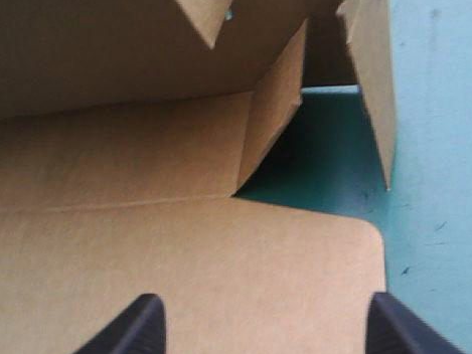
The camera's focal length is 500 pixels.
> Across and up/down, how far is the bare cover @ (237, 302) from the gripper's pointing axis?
left 12 mm, then down 77 mm
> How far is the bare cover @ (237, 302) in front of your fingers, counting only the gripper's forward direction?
approx. 132 mm
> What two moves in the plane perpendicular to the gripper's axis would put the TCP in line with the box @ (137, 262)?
left 75 mm, then down 73 mm
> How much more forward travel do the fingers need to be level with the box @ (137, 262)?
approx. 169 mm
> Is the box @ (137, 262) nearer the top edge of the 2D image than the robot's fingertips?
yes
